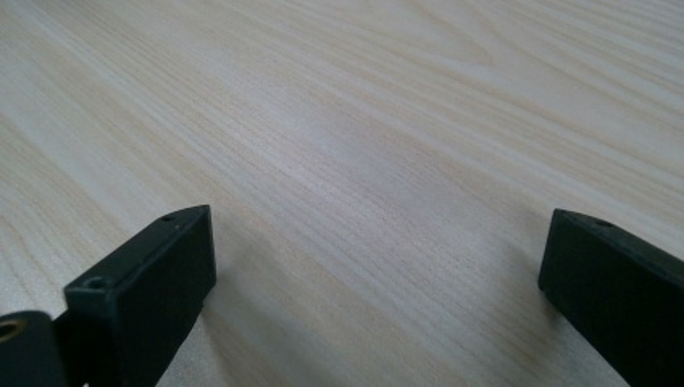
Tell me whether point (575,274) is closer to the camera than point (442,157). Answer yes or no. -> yes
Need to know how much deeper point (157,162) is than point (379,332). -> 0.024 m
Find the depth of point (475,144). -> 0.120 m
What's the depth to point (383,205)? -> 0.109 m
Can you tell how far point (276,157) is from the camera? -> 0.117 m
